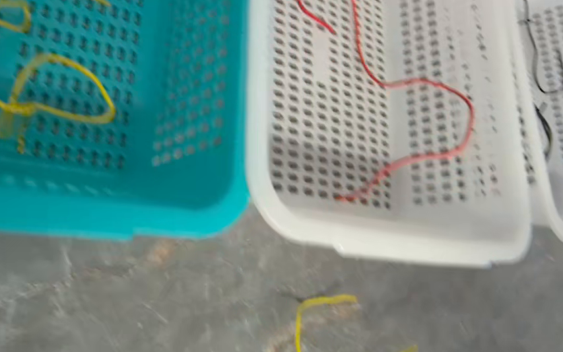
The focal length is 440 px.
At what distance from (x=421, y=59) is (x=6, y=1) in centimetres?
36.8

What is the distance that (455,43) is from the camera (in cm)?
43.3

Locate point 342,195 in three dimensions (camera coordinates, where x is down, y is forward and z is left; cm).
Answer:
(1.4, 40.4, -5.3)

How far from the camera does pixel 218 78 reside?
0.844 feet

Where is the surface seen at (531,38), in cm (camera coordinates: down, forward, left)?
(-18.1, 63.9, -34.5)

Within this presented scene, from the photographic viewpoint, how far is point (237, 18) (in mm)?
254

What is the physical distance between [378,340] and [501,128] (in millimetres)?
200

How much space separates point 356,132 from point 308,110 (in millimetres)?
56

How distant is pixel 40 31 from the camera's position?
0.288 m

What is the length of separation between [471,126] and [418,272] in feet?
0.455

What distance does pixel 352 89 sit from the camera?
433 millimetres

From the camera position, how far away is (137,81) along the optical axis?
1.035 feet

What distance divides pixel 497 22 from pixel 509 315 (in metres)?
0.293

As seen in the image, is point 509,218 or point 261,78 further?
point 509,218

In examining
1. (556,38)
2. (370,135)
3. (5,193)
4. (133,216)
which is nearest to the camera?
(5,193)

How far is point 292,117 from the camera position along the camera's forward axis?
1.266 feet

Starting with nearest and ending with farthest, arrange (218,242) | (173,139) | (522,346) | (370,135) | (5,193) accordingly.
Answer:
(5,193) < (173,139) < (218,242) < (370,135) < (522,346)

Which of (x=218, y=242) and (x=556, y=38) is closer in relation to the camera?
(x=218, y=242)

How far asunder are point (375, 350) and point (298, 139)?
0.600 feet

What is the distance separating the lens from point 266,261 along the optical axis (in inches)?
14.09

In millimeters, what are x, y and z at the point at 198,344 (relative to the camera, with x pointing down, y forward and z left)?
(109, 317, 59)

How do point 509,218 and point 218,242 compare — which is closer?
point 218,242

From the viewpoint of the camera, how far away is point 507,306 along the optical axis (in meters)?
0.515
